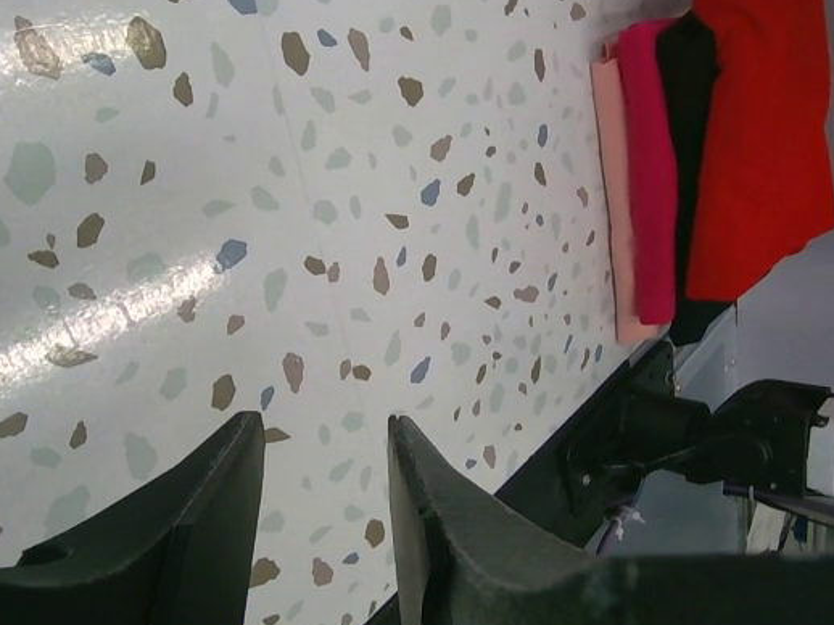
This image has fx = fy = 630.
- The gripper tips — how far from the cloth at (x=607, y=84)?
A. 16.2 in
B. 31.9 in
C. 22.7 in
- A.
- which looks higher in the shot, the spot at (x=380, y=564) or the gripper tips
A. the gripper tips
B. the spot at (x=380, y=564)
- A.
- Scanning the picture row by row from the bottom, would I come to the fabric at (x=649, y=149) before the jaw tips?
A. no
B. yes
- A.
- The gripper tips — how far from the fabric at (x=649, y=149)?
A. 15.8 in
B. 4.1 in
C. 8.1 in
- A.
